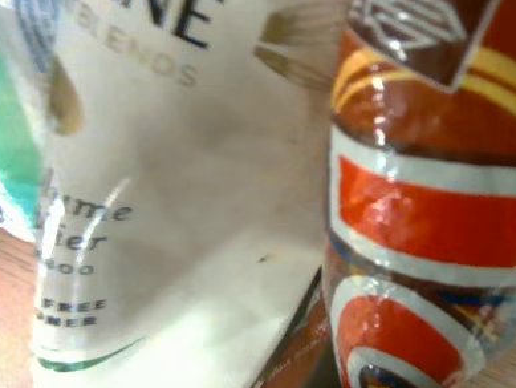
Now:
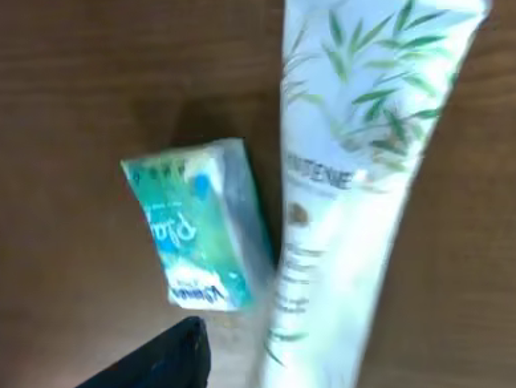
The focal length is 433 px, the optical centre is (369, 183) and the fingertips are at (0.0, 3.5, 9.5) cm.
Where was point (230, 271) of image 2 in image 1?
[20, 180]
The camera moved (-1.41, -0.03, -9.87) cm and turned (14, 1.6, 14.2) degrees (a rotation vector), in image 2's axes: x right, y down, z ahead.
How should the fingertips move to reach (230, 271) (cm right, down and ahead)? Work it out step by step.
In image 1: (20, 180)
Lens distortion: small
Corrected for the turn = (20, 180) rotated by (-14, -1.6, -14.2) degrees = (4, 384)
Parallax in x = 4 − 230 = -226 px
Pixels from centre = 4 − 369 = -365 px
Depth = (focal length × move right − pixels from centre × move ahead) / parallax = (433 × (-1.41) − (-365) × (-9.87)) / (-226) = (-610.53 − 3602.55) / (-226) = -4213.08 / (-226) = 18.6 cm
Right of the camera = (x − centre x) × depth / focal length = (230 − 369) × 18.6 / 433 = -6.0 cm
Down from the camera = (y − centre y) × depth / focal length = (271 − 183) × 18.6 / 433 = 3.8 cm
From the fingertips = (right, down, depth) − fingertips = (-6.0, 3.8, 18.6) − (0.0, 3.5, 9.5) = (-6.0, 0.3, 9.1) cm
Between the fingers? no
